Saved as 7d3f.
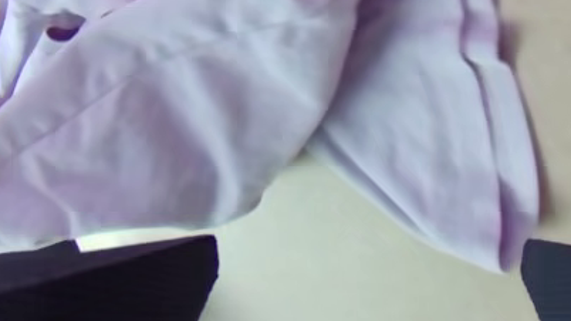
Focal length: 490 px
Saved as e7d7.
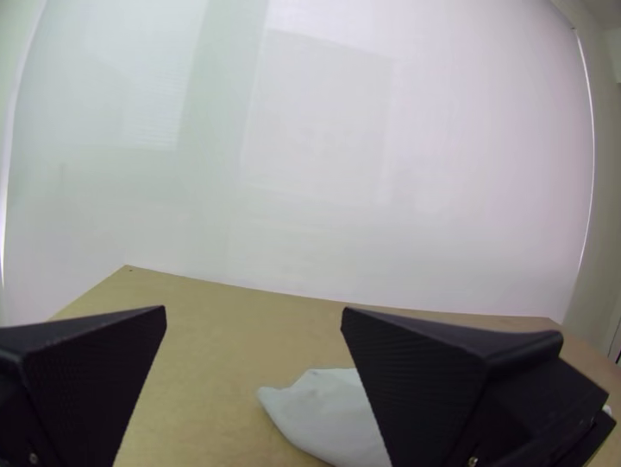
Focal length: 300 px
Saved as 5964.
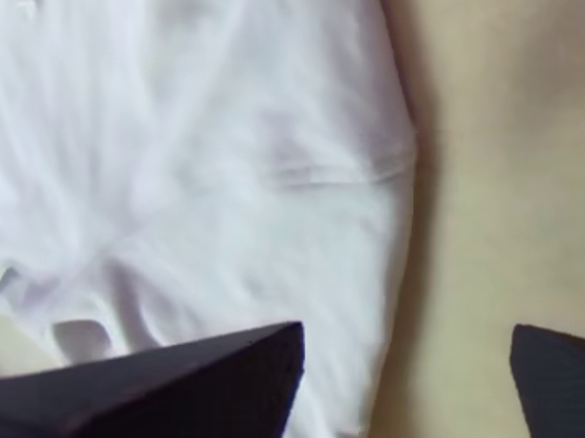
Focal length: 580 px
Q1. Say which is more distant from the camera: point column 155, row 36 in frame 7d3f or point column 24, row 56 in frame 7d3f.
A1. The more distant is point column 24, row 56 in frame 7d3f.

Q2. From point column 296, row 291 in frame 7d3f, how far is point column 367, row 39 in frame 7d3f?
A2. Best guess: 0.206 m.

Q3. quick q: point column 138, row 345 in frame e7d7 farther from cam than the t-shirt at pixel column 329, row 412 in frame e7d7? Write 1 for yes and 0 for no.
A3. 0

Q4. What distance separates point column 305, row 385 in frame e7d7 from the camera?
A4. Depth: 0.285 m.

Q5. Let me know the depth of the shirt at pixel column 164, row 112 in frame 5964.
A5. Depth: 0.165 m.

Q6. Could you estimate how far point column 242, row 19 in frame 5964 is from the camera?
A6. Maybe 0.133 m.

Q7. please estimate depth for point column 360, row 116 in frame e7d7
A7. Point column 360, row 116 in frame e7d7 sits about 0.555 m away.

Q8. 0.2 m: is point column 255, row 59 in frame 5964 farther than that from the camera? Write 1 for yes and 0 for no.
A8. 0

